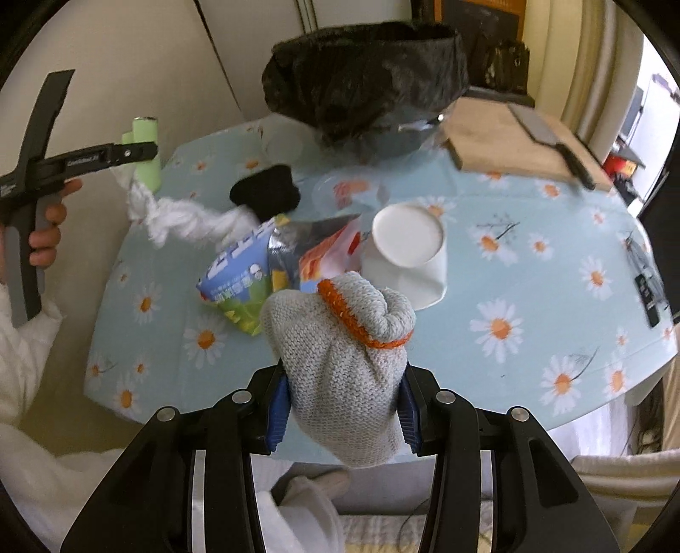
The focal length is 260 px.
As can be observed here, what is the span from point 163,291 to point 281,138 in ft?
0.93

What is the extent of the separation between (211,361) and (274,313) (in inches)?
7.40

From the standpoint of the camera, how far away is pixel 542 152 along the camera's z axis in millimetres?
305

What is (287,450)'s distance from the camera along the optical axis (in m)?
0.20

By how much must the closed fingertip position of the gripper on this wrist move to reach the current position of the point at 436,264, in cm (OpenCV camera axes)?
(6.8, -5.0, 4.7)

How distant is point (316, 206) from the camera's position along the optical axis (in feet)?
1.05

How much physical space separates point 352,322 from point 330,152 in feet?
0.96

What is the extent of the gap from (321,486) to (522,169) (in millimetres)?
956

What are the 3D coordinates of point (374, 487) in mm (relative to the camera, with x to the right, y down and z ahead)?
(124, 714, 702)

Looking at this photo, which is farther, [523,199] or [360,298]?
[523,199]

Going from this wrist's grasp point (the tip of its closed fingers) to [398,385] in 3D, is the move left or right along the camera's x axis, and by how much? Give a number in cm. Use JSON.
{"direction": "right", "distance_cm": 2.1}

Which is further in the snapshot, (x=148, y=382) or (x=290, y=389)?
(x=148, y=382)

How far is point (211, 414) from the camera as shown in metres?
0.07

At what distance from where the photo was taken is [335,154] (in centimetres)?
31.6

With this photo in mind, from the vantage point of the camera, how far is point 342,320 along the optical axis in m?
0.10

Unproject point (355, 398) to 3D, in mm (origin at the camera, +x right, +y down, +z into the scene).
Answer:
(6, 40, 84)

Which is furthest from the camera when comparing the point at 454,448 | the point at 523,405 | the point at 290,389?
the point at 523,405

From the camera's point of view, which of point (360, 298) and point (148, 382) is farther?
point (148, 382)

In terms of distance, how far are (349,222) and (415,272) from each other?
6.7 cm

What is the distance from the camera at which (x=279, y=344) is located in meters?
0.10

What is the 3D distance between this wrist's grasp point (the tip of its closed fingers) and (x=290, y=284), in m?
0.09

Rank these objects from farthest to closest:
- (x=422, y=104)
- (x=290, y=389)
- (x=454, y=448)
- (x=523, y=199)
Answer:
(x=523, y=199)
(x=422, y=104)
(x=290, y=389)
(x=454, y=448)

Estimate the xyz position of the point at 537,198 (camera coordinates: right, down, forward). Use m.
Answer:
(0.286, -0.122, 0.282)

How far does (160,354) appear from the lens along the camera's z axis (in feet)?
0.84

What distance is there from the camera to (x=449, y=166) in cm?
32.6

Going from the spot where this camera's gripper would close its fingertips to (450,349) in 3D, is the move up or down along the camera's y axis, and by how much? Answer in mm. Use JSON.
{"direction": "down", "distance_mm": 24}

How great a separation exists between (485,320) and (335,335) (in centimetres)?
19.3
